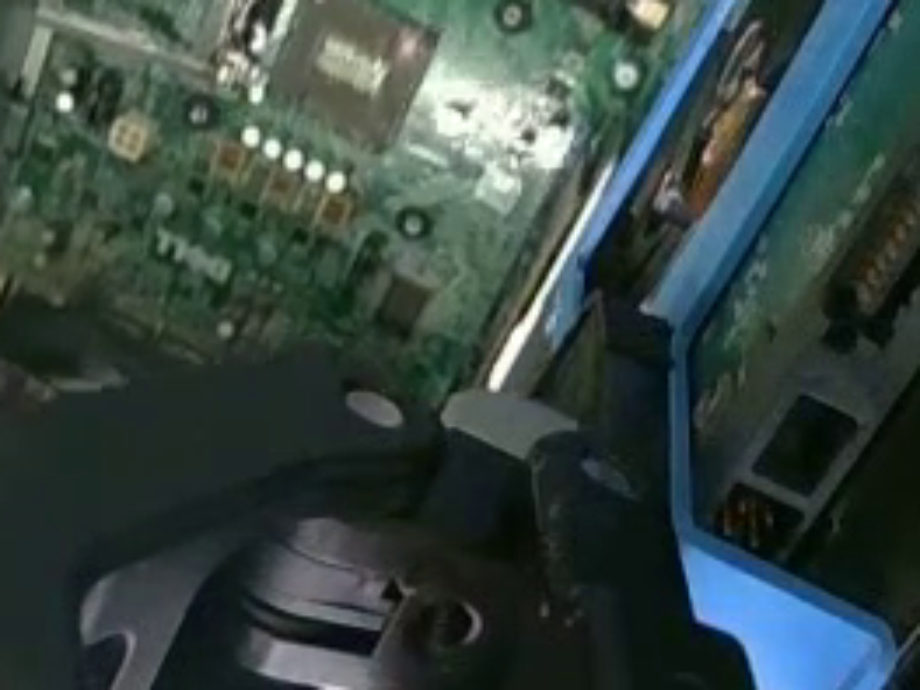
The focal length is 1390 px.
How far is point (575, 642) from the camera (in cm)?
9.8
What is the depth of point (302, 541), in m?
0.109
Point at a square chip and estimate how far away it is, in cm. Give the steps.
Position in the image: (355, 57)
Edges: (287, 32), (416, 96)
Apparent size = sqrt((416 - 287)^2 + (96 - 32)^2) = 144 px
Actual size ≈ 4.3 cm
Distance from the camera = focal length * actual size / apparent size = 1390 * 4.3 / 144 = 41.5 cm
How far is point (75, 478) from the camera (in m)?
0.090
